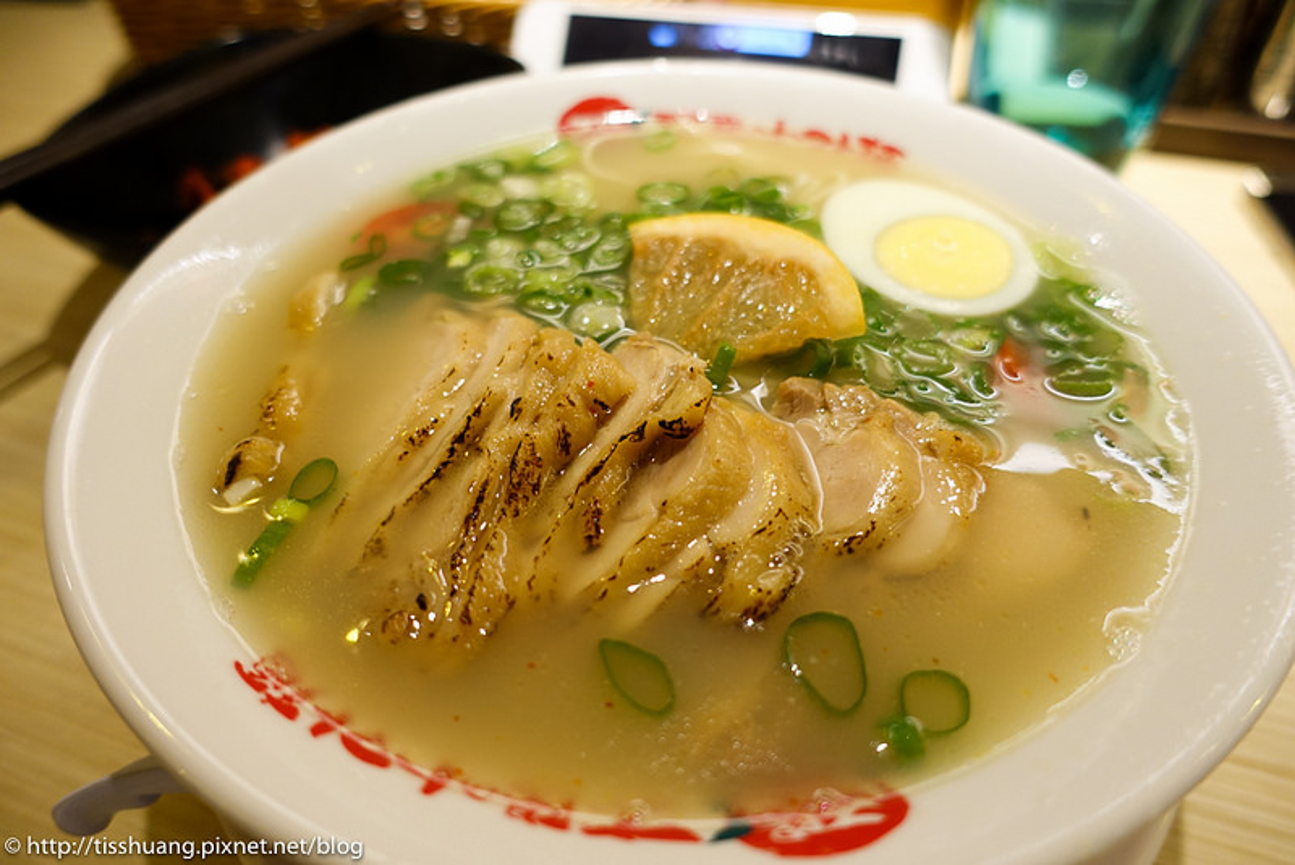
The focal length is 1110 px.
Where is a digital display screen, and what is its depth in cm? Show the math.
Position in the image: (729, 44)
Edge pixels: (567, 34), (897, 54)
Size in pixels = sqrt((897 - 567)^2 + (54 - 34)^2) = 331 px
Actual size: about 10.2 cm
Distance from the camera = focal length * actual size / size in pixels = 1110 * 10.2 / 331 = 34.2 cm
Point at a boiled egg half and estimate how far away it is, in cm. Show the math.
Position in the image: (928, 248)
Edge pixels: (823, 211), (1035, 284)
Size in pixels = sqrt((1035 - 823)^2 + (284 - 211)^2) = 224 px
Actual size: about 4.9 cm
Distance from the camera = focal length * actual size / size in pixels = 1110 * 4.9 / 224 = 24.3 cm
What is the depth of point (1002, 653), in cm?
17.3
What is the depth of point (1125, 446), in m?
0.202
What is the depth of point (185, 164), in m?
0.311
